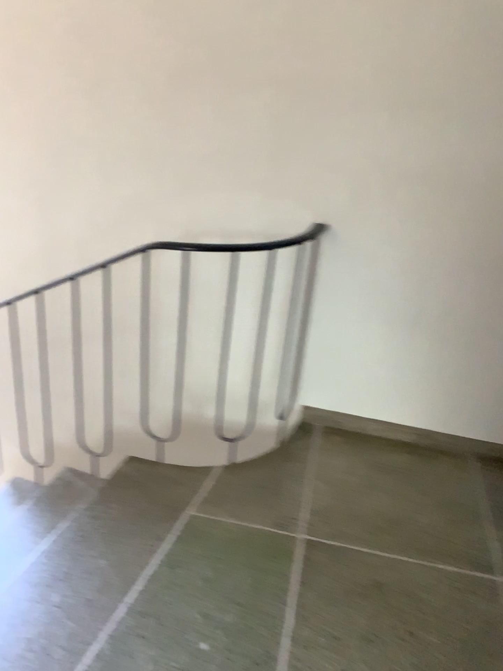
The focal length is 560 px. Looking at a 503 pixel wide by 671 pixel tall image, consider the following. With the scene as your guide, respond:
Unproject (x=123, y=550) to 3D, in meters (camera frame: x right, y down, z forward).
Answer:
(-0.42, 0.73, 1.84)

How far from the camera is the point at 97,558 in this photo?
5.93 feet

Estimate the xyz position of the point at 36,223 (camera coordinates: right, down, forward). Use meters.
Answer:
(-0.94, -0.46, 2.46)

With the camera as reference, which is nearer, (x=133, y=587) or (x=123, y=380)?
(x=133, y=587)

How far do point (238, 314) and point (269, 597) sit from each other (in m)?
1.15

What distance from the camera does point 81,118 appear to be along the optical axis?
223 centimetres

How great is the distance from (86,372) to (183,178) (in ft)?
3.55

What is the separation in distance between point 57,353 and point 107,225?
2.38 feet

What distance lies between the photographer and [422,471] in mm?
2311

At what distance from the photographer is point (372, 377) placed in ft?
8.02

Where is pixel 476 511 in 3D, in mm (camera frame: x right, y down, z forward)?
(860, 695, 2133)

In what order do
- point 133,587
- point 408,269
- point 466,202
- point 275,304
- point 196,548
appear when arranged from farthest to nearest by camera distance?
point 275,304
point 408,269
point 466,202
point 196,548
point 133,587

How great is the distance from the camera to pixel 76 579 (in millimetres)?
1728

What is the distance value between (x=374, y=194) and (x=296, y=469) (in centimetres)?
112

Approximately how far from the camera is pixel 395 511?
210 centimetres

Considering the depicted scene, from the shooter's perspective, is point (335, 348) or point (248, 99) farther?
point (335, 348)

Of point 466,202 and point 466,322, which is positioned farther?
point 466,322

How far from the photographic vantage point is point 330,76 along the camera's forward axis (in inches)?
77.8

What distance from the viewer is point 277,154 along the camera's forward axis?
2.13 meters

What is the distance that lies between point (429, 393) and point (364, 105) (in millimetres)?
1209

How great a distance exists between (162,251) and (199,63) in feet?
2.31

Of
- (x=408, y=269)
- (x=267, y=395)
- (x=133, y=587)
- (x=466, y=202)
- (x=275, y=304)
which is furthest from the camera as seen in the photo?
(x=267, y=395)

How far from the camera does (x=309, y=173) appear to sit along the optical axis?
2.14 metres
